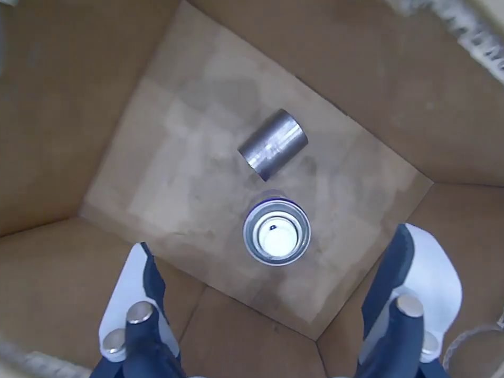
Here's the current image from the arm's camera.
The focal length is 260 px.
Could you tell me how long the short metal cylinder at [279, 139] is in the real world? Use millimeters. 55mm.
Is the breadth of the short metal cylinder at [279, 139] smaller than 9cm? Yes.
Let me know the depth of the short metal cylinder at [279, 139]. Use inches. 8.7in.
